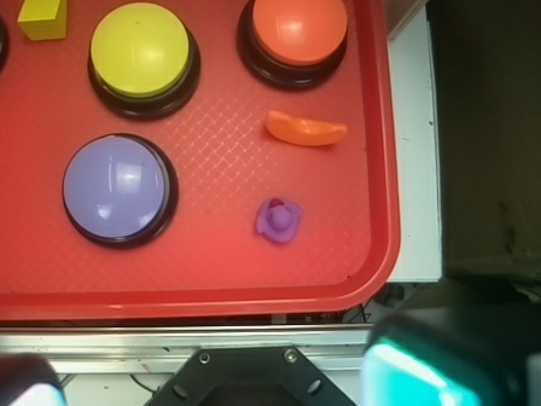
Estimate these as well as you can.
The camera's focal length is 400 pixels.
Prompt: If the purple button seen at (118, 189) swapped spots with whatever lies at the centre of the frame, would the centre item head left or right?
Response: left

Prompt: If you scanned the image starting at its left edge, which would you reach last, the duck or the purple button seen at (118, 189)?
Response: the duck

